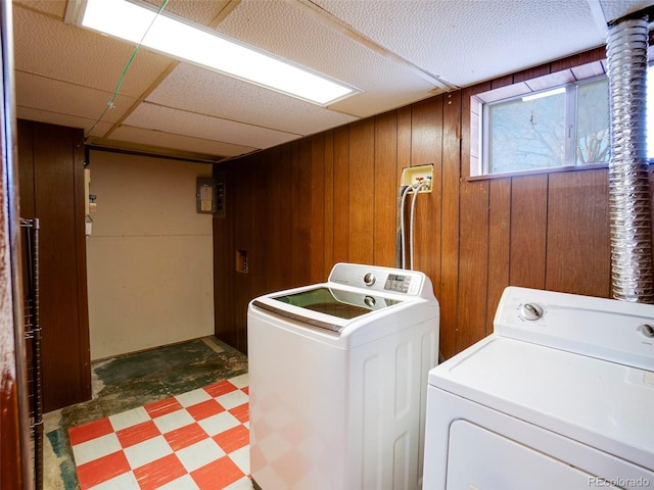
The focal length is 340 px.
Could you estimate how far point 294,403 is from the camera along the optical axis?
1.41 metres

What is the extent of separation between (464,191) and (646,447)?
122 cm

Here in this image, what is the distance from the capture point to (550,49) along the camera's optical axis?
1.29 metres

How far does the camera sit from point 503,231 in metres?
1.57

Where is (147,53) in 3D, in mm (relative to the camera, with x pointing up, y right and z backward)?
(775, -725, -1358)

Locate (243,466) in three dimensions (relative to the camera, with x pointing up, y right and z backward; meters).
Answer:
(-1.28, -0.48, -1.94)

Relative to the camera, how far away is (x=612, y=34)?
112 centimetres

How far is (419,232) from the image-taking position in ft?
6.24

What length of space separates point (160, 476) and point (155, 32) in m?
2.17

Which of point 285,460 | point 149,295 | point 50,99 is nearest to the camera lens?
point 285,460

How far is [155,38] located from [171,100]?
2.07ft

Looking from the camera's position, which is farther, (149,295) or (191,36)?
(149,295)

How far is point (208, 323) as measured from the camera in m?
4.08

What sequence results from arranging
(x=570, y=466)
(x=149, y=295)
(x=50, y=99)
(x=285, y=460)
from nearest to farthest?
(x=570, y=466), (x=285, y=460), (x=50, y=99), (x=149, y=295)

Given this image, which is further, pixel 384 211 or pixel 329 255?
pixel 329 255

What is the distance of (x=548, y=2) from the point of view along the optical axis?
1.01 metres

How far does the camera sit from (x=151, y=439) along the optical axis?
2158mm

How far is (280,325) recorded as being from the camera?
4.84 feet

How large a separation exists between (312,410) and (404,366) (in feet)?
1.43

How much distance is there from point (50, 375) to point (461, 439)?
9.45ft

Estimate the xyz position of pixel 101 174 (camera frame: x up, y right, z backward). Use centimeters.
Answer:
(69, -219, -326)

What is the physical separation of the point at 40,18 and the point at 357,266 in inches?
66.7
